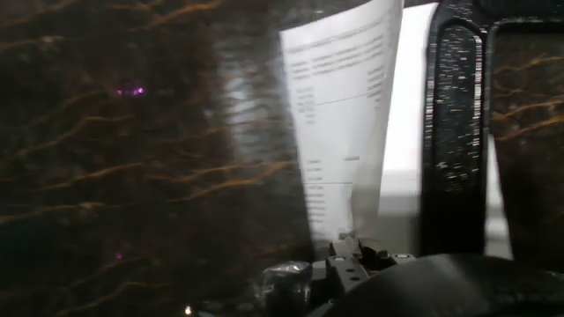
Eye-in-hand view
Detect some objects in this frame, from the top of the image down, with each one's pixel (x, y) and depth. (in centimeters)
- black plastic frame: [463, 33], 29.0 cm
- white paper sheet: [396, 227], 31.1 cm

